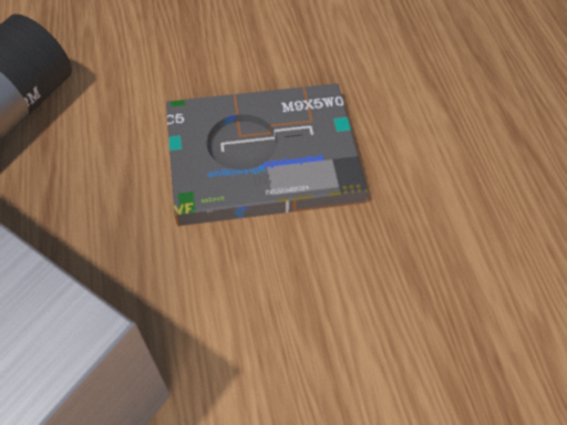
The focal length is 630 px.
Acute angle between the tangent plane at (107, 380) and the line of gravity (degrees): 0
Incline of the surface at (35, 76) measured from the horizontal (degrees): 71
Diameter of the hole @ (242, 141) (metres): 0.028
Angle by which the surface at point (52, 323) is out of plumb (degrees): 90
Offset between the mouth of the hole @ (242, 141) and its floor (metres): 0.005
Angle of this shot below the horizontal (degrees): 58
